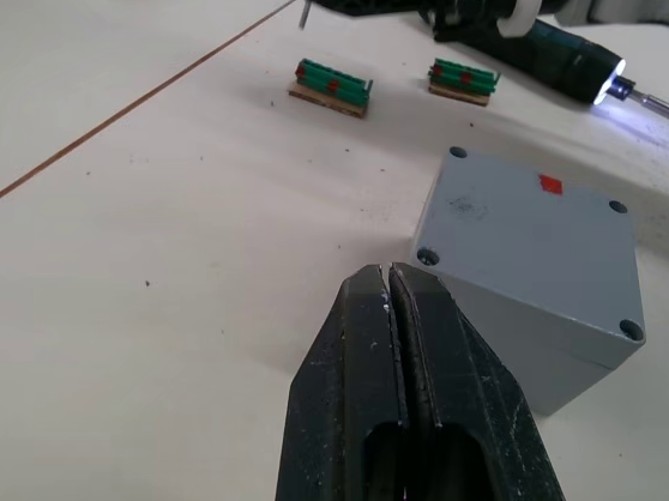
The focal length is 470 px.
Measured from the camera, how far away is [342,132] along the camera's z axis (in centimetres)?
28.6

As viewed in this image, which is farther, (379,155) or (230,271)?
(379,155)

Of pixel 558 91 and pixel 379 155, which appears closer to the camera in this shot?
pixel 379 155

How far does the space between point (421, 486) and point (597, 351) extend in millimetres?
114

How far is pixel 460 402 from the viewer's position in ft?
0.199

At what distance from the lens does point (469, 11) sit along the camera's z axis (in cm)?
21.4

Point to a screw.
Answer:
(305, 14)

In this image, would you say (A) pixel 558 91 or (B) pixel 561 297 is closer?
(B) pixel 561 297

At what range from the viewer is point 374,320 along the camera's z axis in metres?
0.073

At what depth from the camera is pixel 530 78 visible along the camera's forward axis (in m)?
0.374

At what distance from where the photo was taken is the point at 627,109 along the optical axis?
14.48 inches

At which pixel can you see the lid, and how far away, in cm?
(541, 212), 17.9 cm

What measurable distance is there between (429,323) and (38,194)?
220mm

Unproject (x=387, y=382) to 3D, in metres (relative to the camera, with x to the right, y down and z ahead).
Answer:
(0.007, 0.018, 0.064)

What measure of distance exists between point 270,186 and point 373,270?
0.168 meters

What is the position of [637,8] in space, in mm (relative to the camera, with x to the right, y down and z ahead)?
(158, -126, 237)

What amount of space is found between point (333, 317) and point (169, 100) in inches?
9.79

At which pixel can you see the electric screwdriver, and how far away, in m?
(556,56), 0.345 m

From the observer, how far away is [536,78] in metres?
0.372

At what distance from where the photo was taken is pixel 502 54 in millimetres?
371
